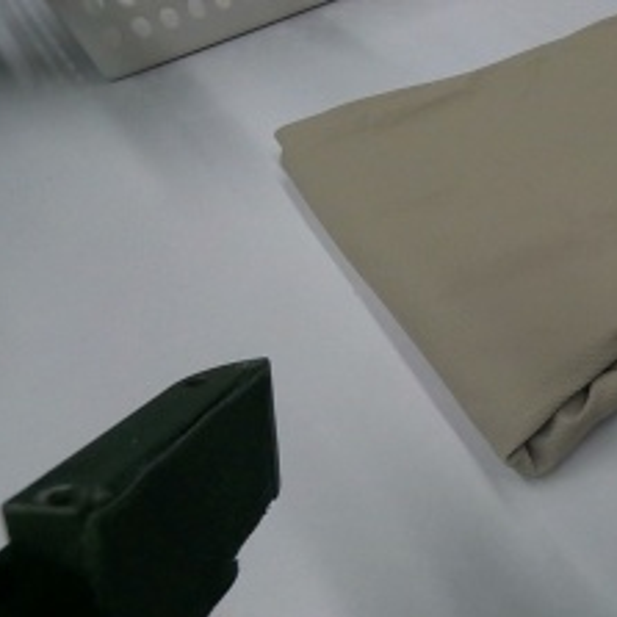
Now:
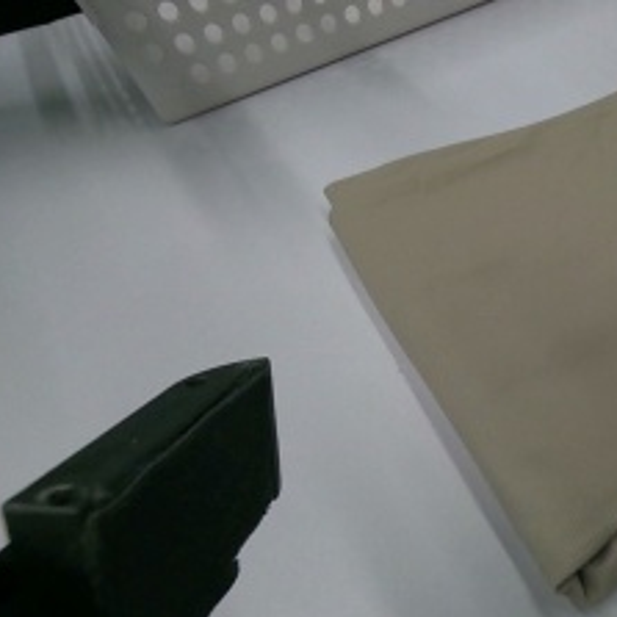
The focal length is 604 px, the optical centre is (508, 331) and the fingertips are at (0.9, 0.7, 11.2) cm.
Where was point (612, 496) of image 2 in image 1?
[556, 375]
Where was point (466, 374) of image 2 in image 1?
[417, 286]
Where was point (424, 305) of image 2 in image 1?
[376, 231]
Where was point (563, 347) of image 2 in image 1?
[507, 258]
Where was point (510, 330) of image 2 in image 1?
[458, 246]
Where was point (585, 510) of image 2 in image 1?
[530, 388]
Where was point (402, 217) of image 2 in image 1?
[352, 154]
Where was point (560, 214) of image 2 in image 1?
[503, 147]
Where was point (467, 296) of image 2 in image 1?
[417, 220]
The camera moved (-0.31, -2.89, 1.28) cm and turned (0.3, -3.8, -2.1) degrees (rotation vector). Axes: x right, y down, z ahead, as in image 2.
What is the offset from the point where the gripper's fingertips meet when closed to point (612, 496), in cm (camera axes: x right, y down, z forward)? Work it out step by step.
In image 1: (556, 375)
Lens distortion: small
Without the rotation = (556, 375) rotated by (-0.3, 3.8, 2.1) degrees = (595, 381)
Disparity in y = 381 - 496 = -115 px
Pixels from centre = 381 - 331 = 50 px
Depth = (focal length * move down - pixels from centre * move ahead) / disparity = (604 * (-2.89) - 50 * 1.28) / (-115) = (-1745.56 - 64) / (-115) = -1809.56 / (-115) = 15.7 cm
Right of the camera = (x - centre x) * depth / focal length = (612 - 508) * 15.7 / 604 = 2.7 cm
Down from the camera = (y - centre y) * depth / focal length = (496 - 331) * 15.7 / 604 = 4.3 cm
From the fingertips = (right, down, depth) - fingertips = (2.7, 4.3, 15.7) - (0.9, 0.7, 11.2) = (1.8, 3.6, 4.5) cm
Would the fingertips close on that exact spot? no
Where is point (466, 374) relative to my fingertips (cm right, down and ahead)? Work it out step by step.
In image 1: (417, 286)
Lens distortion: small
Without the rotation = (417, 286) rotated by (-0.3, 3.8, 2.1) degrees = (459, 287)
Disparity in y = 287 - 374 = -87 px
Pixels from centre = 287 - 331 = -44 px
Depth = (focal length * move down - pixels from centre * move ahead) / disparity = (604 * (-2.89) - (-44) * 1.28) / (-87) = (-1745.56 - (-56.32)) / (-87) = -1689.24 / (-87) = 19.4 cm
Right of the camera = (x - centre x) * depth / focal length = (466 - 508) * 19.4 / 604 = -1.3 cm
Down from the camera = (y - centre y) * depth / focal length = (374 - 331) * 19.4 / 604 = 1.4 cm
From the fingertips = (right, down, depth) - fingertips = (-1.3, 1.4, 19.4) - (0.9, 0.7, 11.2) = (-2.2, 0.7, 8.2) cm
Would the fingertips close on that exact spot? no
